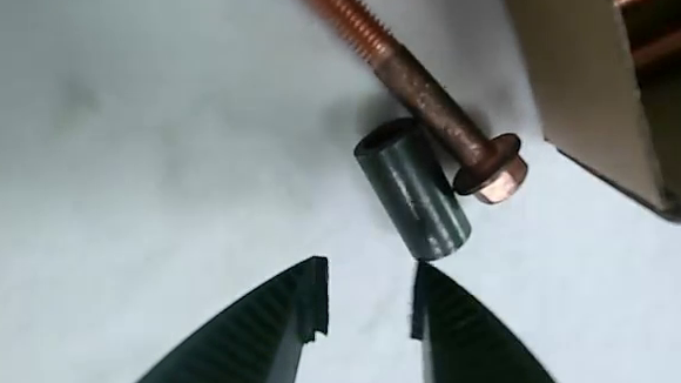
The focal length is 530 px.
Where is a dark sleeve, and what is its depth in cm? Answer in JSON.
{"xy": [411, 188], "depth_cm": 13.0}
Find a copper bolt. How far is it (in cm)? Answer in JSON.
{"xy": [397, 66], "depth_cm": 12.5}
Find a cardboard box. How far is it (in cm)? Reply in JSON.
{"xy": [567, 49], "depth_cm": 11.0}
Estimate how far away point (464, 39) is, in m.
0.134
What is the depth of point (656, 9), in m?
0.132
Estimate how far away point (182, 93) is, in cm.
13.2
